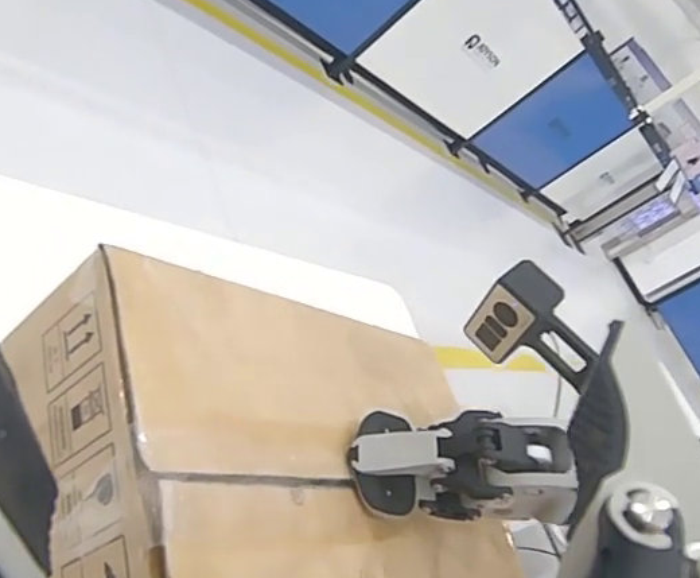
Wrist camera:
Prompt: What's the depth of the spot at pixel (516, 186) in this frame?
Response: Estimated at 563.2 cm.

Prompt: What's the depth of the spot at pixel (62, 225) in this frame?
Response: Estimated at 50.6 cm.

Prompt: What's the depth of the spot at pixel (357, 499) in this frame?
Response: Estimated at 34.5 cm.

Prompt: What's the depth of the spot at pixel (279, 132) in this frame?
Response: Estimated at 262.8 cm.

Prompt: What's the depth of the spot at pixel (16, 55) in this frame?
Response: Estimated at 160.8 cm.

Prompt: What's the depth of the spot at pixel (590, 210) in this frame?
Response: Estimated at 677.6 cm.

